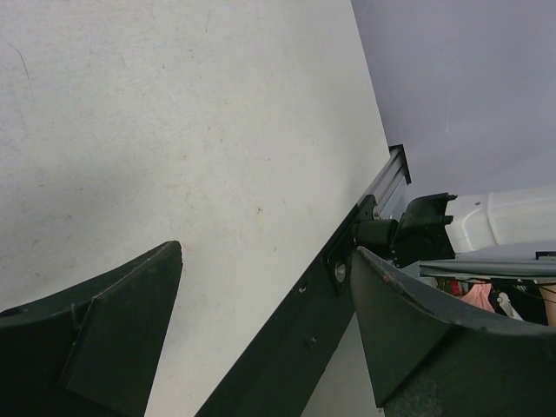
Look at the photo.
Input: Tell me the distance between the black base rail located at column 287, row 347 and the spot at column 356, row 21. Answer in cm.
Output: 61.1
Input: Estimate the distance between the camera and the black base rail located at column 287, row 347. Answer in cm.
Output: 39.0
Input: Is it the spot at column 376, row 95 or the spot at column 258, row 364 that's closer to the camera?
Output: spot at column 258, row 364
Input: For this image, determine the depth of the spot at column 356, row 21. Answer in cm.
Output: 66.1
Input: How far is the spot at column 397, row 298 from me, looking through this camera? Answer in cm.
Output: 9.0
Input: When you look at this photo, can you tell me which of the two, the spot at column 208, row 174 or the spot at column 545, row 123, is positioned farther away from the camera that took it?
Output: spot at column 545, row 123
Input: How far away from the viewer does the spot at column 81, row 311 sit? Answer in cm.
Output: 7.7
